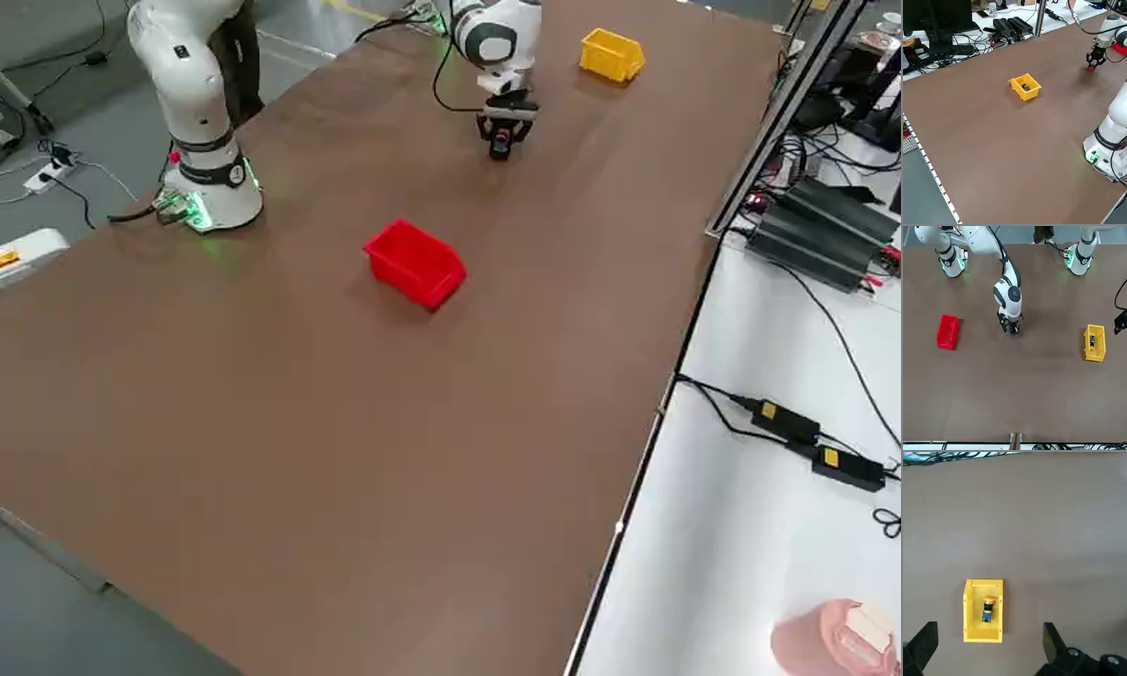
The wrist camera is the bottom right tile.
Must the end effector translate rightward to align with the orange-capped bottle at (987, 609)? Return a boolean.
False
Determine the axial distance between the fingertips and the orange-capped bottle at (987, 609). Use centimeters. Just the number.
39.6
